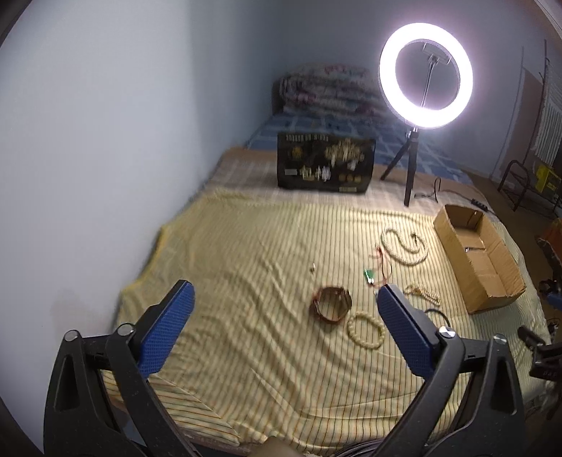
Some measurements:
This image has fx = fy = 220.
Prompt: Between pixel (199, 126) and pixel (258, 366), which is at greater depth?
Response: pixel (199, 126)

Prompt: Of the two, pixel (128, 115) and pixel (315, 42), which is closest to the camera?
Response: pixel (128, 115)

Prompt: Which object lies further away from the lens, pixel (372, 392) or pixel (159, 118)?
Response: pixel (159, 118)

